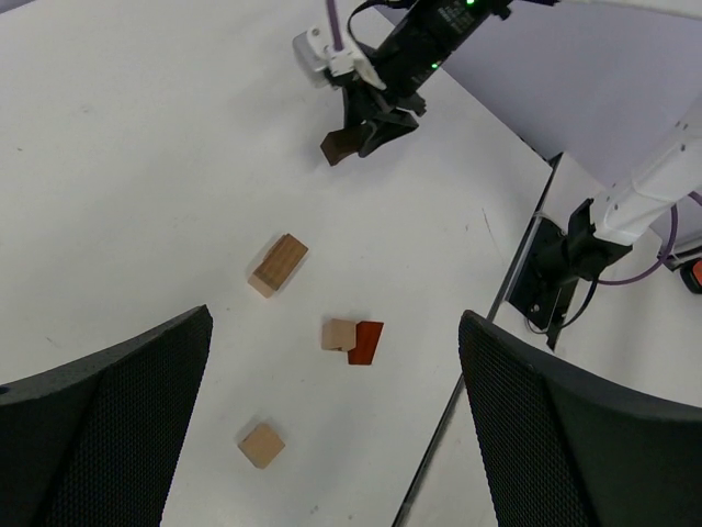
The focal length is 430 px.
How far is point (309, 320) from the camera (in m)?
0.50
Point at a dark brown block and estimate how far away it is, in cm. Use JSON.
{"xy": [349, 142], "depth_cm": 50.2}
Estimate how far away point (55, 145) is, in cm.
45.5
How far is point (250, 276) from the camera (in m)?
0.49
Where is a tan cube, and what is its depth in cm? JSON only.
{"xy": [262, 447], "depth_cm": 40.7}
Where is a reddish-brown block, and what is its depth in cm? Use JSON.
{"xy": [366, 342], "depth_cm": 49.4}
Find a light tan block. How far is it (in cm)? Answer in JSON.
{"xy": [279, 265], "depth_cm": 46.2}
